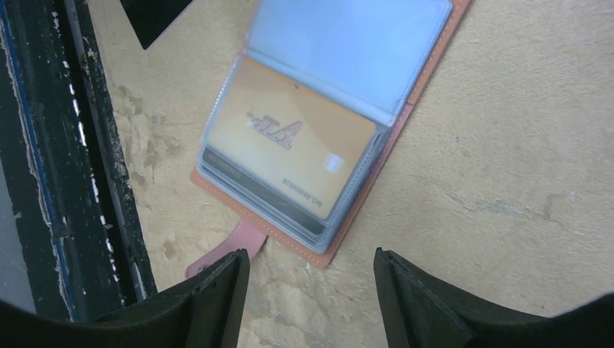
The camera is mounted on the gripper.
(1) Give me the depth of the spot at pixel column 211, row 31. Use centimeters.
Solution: 21.4
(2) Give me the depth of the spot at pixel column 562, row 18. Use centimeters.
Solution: 13.9
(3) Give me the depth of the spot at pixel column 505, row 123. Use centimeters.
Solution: 15.0
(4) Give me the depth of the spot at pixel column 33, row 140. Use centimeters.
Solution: 29.2
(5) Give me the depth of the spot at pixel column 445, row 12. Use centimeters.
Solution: 15.1
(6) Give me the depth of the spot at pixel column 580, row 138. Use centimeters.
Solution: 13.8
